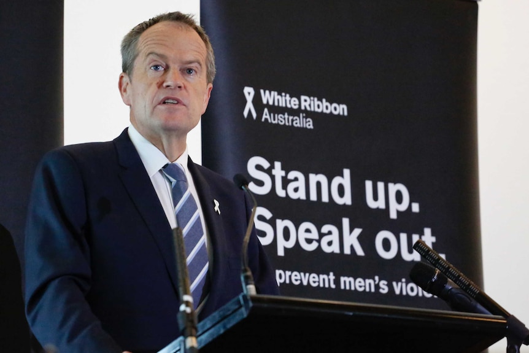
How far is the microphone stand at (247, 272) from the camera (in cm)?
314.1
